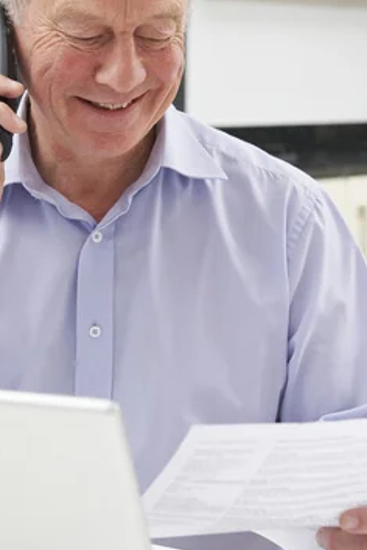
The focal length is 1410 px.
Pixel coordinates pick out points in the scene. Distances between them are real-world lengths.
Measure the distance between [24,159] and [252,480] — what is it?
69cm

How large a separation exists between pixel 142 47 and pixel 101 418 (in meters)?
0.77

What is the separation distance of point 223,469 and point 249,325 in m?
0.55

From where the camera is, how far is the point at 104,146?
157cm

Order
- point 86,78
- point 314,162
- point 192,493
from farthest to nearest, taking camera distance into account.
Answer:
1. point 314,162
2. point 86,78
3. point 192,493

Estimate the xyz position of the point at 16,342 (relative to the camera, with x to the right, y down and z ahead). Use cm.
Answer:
(-19, 8, 162)

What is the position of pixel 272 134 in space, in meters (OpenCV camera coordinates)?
(0.32, -0.50, 5.03)

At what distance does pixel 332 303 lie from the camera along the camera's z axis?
5.32 ft

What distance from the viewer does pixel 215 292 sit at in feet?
5.39

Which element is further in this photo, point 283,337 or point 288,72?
point 288,72

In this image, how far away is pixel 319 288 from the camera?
5.37ft

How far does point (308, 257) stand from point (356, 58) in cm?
384

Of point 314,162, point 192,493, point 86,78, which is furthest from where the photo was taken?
point 314,162

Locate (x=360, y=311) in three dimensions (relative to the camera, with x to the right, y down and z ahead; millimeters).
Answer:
(202, 42, 1621)

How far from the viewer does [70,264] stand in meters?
1.65

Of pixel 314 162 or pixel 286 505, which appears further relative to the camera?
pixel 314 162

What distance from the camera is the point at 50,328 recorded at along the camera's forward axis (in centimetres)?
163

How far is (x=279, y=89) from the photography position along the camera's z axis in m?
5.08

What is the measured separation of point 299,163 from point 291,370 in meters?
2.97

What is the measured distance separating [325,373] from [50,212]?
0.37 m

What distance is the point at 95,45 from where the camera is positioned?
1526 mm

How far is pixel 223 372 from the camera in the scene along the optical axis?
162 centimetres
